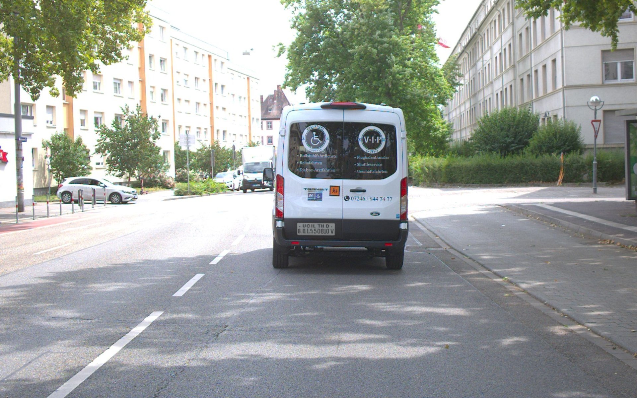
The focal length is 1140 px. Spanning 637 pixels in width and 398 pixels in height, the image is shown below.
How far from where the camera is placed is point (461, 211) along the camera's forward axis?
3160 centimetres

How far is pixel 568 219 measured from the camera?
1057 inches

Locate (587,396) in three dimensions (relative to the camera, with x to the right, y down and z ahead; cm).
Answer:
(190, 140, 795)

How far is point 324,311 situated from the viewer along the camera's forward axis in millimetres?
12361

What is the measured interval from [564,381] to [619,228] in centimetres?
1548

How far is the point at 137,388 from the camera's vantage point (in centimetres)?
819

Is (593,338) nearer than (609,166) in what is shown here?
Yes

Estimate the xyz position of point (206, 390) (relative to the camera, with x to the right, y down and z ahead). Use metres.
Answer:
(-0.78, 1.37, 8.01)

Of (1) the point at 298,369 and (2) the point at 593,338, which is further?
(2) the point at 593,338

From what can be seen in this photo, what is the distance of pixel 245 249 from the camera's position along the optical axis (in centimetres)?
2061

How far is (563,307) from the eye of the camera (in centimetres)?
1262

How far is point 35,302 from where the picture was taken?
13212mm

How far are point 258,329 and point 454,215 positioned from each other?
787 inches

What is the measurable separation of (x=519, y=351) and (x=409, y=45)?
63675 millimetres

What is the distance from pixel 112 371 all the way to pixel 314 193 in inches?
296

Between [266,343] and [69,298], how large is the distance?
435 cm

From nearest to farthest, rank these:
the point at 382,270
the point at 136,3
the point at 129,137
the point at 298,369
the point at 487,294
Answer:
1. the point at 298,369
2. the point at 487,294
3. the point at 382,270
4. the point at 136,3
5. the point at 129,137

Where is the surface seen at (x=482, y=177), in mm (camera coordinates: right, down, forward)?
(8035, -852, 55014)

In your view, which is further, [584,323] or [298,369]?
[584,323]

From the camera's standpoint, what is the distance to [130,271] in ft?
55.1

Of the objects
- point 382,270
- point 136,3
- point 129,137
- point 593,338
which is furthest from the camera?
point 129,137

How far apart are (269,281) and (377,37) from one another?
57781mm

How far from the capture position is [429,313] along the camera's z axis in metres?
12.2
